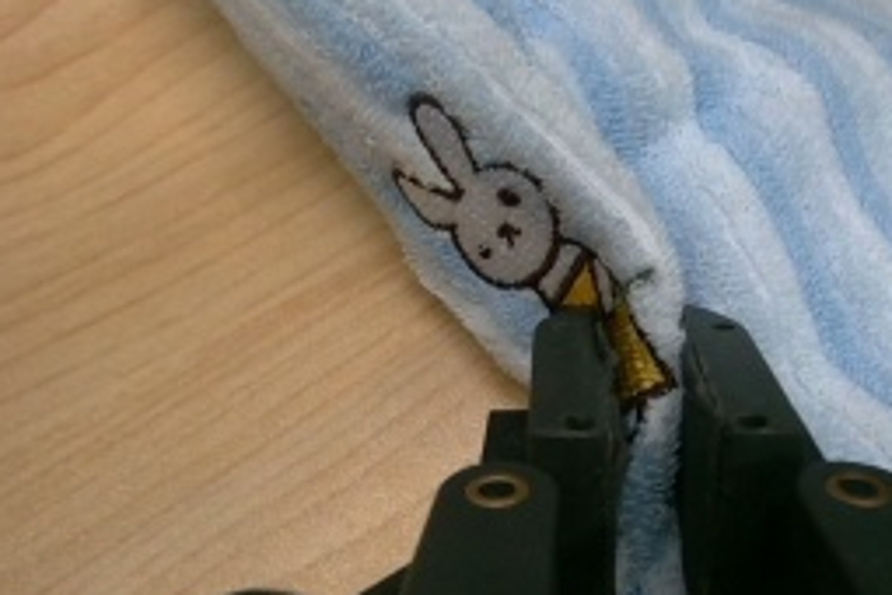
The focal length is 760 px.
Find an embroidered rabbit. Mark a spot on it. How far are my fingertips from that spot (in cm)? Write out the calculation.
Where the fingertips would meet: pixel (621, 379), depth ≈ 11.4 cm
Embroidered rabbit: pixel (487, 208), depth ≈ 9.8 cm
Ahead = object depth − fingertip depth = 9.8 − 11.4 = -1.6 cm
Right of the fingertips ≈ -1.8 cm
Down from the fingertips ≈ -2.3 cm
Straight-line distance = √(ahead² + right² + down²) = √((-1.6)² + (-1.8)² + (-2.3)²) = 3.3 cm
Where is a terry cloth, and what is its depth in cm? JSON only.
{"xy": [662, 110], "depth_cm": 13.2}
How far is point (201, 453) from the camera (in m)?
0.107
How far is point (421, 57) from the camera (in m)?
0.096
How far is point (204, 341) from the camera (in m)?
0.114
